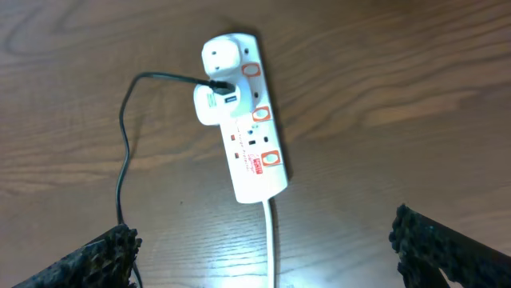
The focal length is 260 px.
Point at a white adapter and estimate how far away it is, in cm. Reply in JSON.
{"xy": [238, 110], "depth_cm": 28.6}
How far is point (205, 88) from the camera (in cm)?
29.0
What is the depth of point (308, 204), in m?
0.326
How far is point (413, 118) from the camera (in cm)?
29.9
